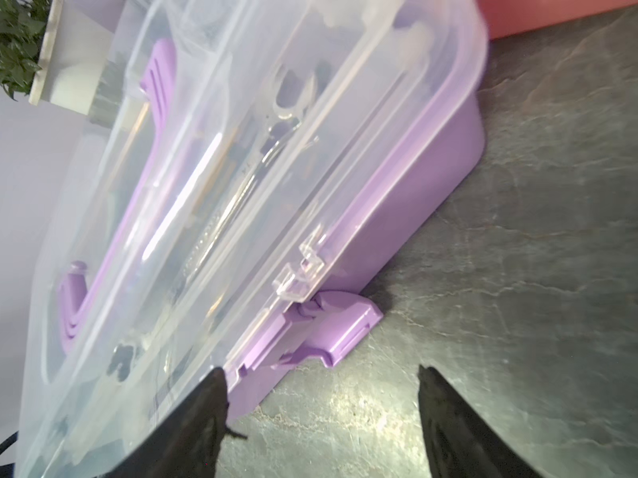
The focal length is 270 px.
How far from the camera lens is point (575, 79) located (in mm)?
117

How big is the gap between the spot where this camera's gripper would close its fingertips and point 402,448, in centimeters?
8.5

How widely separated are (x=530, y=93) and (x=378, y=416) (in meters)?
0.175

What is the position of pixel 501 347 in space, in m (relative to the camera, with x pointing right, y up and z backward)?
(0.083, -0.046, -0.122)

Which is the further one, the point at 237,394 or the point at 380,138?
the point at 237,394

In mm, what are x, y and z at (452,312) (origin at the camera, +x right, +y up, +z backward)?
(68, -34, -136)

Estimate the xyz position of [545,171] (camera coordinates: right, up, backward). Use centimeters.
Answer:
(10.2, 2.8, -12.0)

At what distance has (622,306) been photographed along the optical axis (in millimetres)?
101

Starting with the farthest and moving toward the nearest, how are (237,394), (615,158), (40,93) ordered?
(40,93) > (237,394) > (615,158)

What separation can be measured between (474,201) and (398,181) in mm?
74

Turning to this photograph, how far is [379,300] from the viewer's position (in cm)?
16.1

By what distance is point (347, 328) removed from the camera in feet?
0.510

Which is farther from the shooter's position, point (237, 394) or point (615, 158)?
point (237, 394)

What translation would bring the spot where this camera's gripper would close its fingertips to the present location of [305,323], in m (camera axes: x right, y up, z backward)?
(-0.007, 0.014, -0.024)

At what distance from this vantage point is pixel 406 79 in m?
0.078

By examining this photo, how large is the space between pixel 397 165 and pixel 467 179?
0.253 feet

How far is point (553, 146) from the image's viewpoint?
0.390ft

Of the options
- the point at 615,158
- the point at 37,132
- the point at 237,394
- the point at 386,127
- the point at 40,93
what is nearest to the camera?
the point at 386,127

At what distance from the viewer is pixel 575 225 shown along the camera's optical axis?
0.112m

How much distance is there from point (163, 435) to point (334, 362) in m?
0.114

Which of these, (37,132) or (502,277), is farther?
(37,132)

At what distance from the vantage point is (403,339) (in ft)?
0.492

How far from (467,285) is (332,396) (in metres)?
0.105

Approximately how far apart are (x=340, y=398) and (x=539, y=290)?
0.398ft

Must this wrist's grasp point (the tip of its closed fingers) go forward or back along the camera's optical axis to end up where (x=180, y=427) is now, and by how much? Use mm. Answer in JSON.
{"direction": "back", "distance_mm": 28}

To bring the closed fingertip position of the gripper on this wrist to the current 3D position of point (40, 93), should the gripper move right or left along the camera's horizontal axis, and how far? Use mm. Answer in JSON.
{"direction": "left", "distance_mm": 417}

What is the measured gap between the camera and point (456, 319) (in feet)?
0.443
